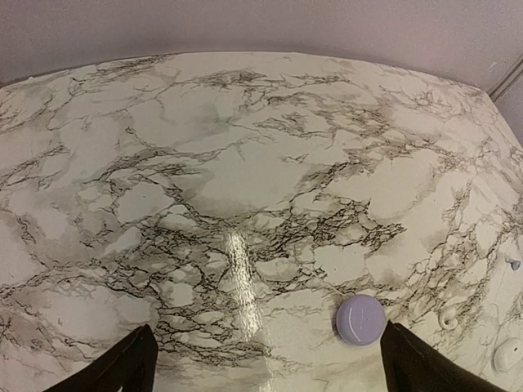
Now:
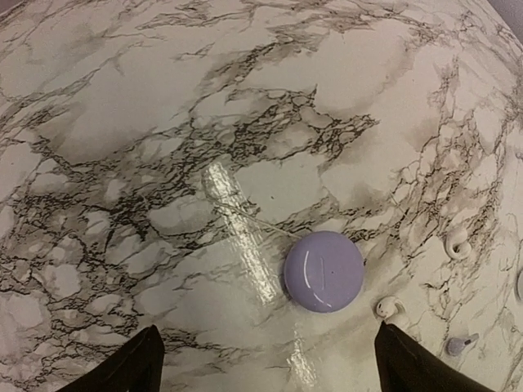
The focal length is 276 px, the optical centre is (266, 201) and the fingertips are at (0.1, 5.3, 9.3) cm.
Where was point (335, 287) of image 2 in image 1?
[368, 329]
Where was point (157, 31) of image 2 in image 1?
[269, 132]
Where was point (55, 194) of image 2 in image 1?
[183, 232]
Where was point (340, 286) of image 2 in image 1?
[371, 329]
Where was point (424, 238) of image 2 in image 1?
[425, 311]
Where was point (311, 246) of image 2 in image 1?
[356, 302]
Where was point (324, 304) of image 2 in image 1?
[358, 339]
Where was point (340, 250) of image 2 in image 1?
[373, 307]
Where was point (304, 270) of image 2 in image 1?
[349, 316]
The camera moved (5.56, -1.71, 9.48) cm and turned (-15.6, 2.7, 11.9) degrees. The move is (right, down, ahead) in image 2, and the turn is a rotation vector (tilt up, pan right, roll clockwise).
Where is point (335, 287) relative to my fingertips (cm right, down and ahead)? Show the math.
In image 1: (368, 329)
Lens distortion: too large to triangulate
Depth by eye ≈ 14.9 cm
Right of the camera ≈ 3.9 cm
Down from the camera ≈ 4.9 cm
Offset = (right, down, depth) - fingertips = (3.9, 4.9, 14.9) - (0.1, 5.3, 9.3) = (3.8, -0.4, 5.6) cm
Between the fingers? no
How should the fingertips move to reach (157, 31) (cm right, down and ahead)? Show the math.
In image 1: (269, 132)
Lens distortion: too large to triangulate
Depth by eye ≈ 19.1 cm
Right of the camera ≈ -9.3 cm
Down from the camera ≈ -14.4 cm
Offset = (right, down, depth) - fingertips = (-9.3, -14.4, 19.1) - (0.1, 5.3, 9.3) = (-9.4, -19.7, 9.8) cm
Between the fingers? no
